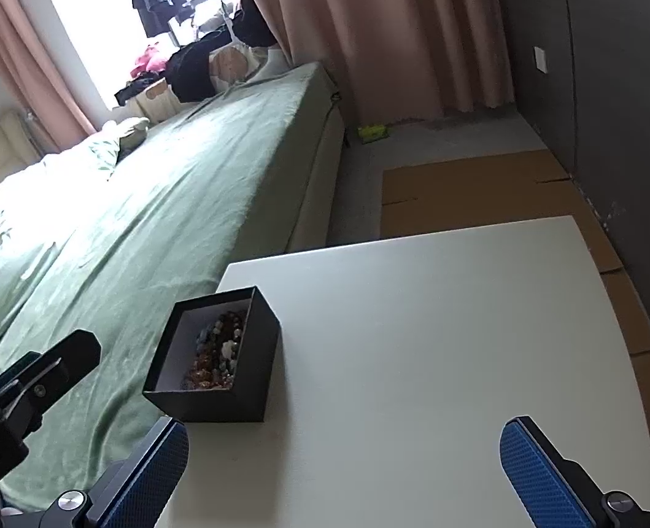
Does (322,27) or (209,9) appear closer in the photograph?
(322,27)

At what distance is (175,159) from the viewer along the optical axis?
1034mm

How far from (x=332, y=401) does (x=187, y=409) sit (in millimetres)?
131

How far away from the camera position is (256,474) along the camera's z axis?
0.266 m

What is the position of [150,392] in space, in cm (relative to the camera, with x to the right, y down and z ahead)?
(-15.4, 10.7, 29.2)

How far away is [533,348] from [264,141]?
0.757 metres

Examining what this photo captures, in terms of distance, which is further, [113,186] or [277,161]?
[113,186]

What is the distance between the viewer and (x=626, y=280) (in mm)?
707

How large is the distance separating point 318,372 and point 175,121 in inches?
61.94

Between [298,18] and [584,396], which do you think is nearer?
[584,396]

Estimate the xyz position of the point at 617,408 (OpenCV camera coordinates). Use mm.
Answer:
(211, 97, 198)

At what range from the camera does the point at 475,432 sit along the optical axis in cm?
23.6

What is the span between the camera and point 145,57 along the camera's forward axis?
5.907 ft

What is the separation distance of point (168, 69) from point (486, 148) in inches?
60.45

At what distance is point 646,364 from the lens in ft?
1.811

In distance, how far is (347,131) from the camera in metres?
1.694

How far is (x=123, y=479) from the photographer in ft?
0.232

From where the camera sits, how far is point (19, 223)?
888mm

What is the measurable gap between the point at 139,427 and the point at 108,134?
159.7 centimetres

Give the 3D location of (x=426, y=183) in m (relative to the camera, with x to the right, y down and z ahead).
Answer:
(0.347, -0.286, 1.268)

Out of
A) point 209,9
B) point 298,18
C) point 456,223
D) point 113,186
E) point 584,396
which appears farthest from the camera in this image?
point 209,9

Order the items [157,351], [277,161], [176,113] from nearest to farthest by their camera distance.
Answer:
[157,351] < [277,161] < [176,113]

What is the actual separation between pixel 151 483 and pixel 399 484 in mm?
203
